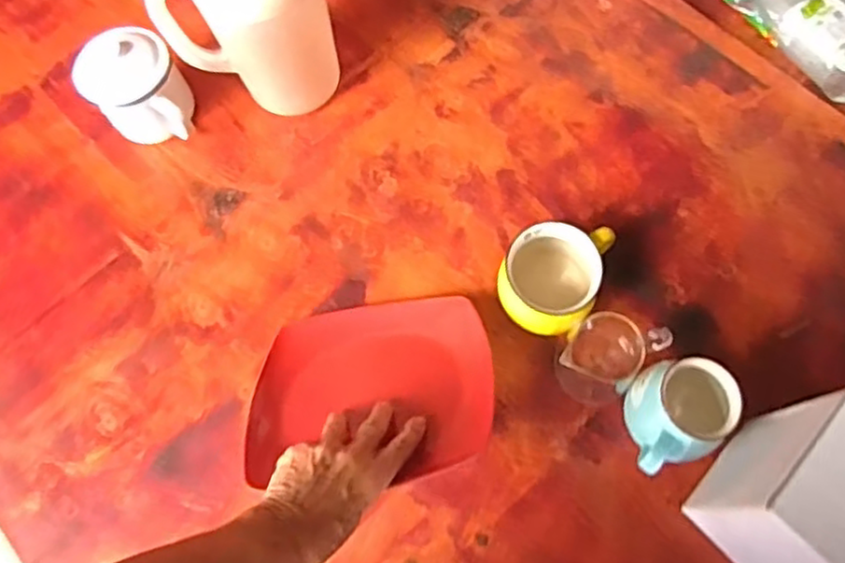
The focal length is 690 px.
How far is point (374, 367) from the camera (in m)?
0.597
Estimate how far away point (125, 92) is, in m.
0.702
